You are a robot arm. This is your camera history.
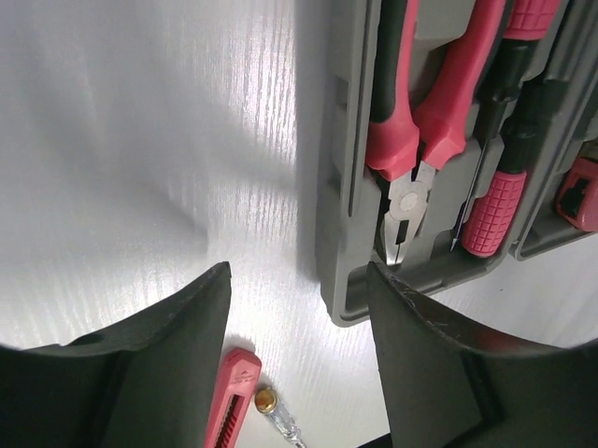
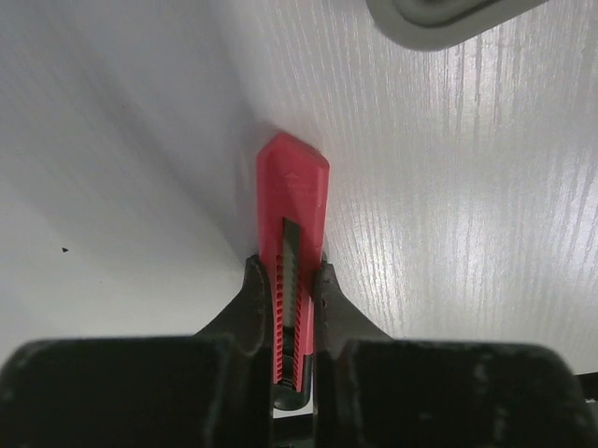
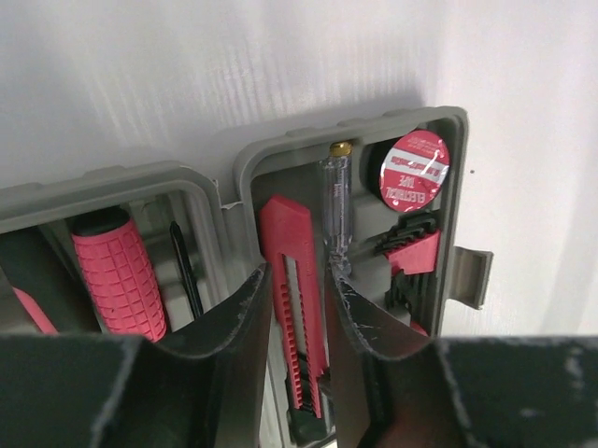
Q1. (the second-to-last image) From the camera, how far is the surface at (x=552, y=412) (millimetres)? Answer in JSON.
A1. {"value_mm": 34}

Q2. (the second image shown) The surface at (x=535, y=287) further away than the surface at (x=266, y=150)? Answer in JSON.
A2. {"value": true}

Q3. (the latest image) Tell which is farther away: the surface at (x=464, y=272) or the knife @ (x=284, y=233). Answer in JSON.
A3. {"value": "surface at (x=464, y=272)"}

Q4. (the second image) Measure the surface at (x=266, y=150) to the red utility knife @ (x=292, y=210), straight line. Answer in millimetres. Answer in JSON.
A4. {"value_mm": 21}

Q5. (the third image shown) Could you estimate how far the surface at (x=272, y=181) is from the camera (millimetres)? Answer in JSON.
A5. {"value_mm": 153}

